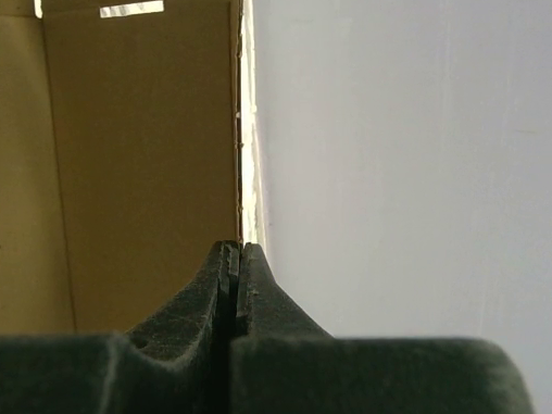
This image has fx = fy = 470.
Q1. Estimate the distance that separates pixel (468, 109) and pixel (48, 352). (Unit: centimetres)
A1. Roughly 58.7 centimetres in a straight line.

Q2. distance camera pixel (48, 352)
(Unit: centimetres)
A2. It's about 3.3 centimetres away.

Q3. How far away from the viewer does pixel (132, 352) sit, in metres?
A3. Close to 0.038 metres.

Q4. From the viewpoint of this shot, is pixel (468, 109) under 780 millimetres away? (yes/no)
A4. Yes.

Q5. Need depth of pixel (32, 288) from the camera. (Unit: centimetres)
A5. I'd estimate 22.6 centimetres.

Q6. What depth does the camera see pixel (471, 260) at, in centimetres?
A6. 61.5 centimetres.

